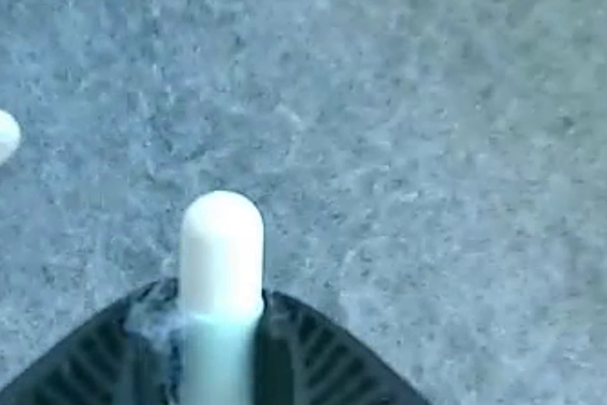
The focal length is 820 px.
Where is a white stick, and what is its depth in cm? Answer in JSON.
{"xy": [220, 249], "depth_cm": 12.1}
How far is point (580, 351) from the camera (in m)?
0.25
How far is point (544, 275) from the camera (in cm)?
25.4
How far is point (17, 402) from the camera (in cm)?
10.0
